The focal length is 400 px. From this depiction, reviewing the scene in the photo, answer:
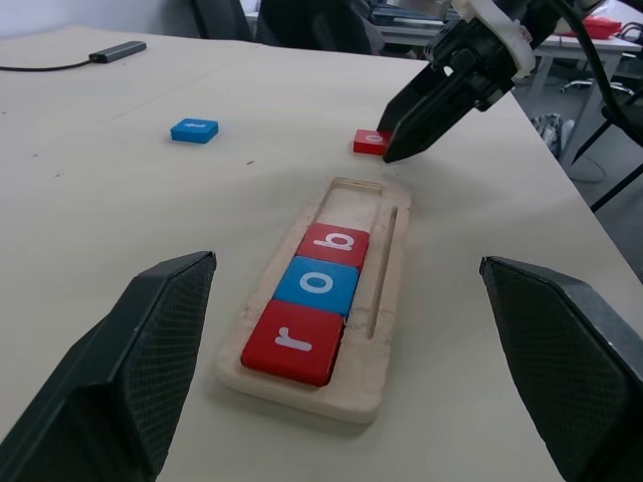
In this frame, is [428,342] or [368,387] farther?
[428,342]

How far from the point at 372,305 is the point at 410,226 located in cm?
9.3

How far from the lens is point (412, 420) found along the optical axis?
138mm

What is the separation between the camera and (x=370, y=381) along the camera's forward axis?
0.430ft

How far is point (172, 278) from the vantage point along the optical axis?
77 millimetres

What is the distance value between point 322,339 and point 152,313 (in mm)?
81

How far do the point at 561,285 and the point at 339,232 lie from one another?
0.432ft

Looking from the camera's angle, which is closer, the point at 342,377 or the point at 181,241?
the point at 342,377

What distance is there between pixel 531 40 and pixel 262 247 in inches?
8.35

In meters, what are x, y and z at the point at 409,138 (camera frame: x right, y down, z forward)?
(0.061, -0.072, 0.275)

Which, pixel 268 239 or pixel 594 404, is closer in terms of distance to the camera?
pixel 594 404

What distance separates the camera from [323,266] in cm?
17.5

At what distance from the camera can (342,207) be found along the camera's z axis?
0.233 meters

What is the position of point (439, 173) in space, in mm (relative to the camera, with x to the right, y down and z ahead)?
(84, -50, 283)

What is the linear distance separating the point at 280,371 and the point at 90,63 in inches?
22.88

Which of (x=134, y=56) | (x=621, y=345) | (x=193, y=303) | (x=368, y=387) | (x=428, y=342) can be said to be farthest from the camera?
(x=134, y=56)

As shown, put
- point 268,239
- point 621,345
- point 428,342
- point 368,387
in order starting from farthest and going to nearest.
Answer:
point 268,239 > point 428,342 > point 368,387 > point 621,345

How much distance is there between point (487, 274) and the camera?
0.105 m

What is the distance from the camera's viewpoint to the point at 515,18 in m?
0.241

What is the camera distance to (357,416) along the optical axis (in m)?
0.122

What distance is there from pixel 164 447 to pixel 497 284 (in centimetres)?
8.1

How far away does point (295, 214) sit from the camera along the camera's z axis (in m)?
0.247

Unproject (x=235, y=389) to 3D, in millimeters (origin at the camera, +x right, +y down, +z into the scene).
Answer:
(-29, 49, 134)
